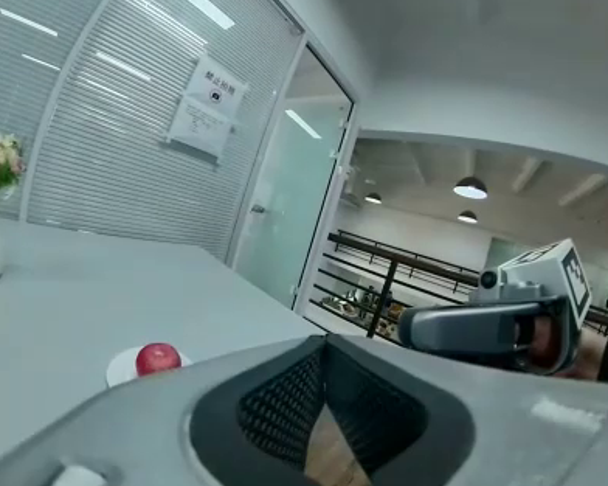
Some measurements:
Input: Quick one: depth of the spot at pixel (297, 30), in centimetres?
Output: approx. 132 centimeters
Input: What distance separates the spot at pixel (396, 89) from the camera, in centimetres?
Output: approx. 205 centimeters
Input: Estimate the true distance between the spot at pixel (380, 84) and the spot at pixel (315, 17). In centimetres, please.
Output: approx. 112 centimeters
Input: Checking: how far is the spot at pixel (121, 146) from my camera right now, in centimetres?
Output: approx. 89 centimeters
